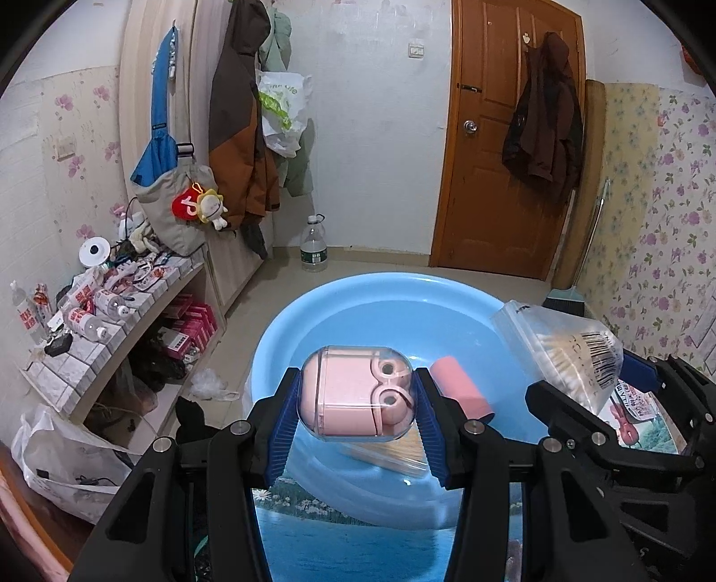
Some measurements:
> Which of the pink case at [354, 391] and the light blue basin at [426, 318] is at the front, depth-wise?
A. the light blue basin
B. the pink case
B.
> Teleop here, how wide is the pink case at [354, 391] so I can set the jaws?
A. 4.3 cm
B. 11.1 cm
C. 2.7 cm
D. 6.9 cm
A.
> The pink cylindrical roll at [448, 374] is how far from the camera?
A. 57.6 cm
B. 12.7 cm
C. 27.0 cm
C.
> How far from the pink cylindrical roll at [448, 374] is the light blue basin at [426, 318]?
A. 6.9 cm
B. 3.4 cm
A.
